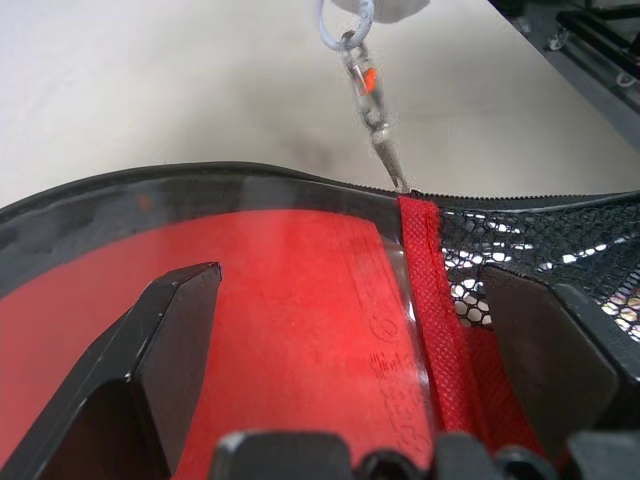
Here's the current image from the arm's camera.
- farther from viewpoint point 427,314 vs point 464,20: point 464,20
- farther from viewpoint point 188,283 vs point 434,274: point 434,274
- farther from viewpoint point 465,395 vs point 543,237: point 543,237
- the table tennis paddle at 281,301 observed depth: 0.11 metres
